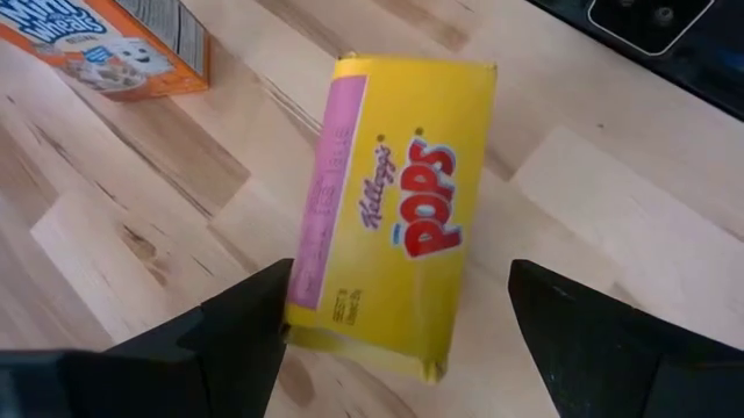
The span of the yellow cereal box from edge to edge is 3.8 centimetres.
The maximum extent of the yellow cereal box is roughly 6.9 centimetres.
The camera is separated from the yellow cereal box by 8.2 centimetres.
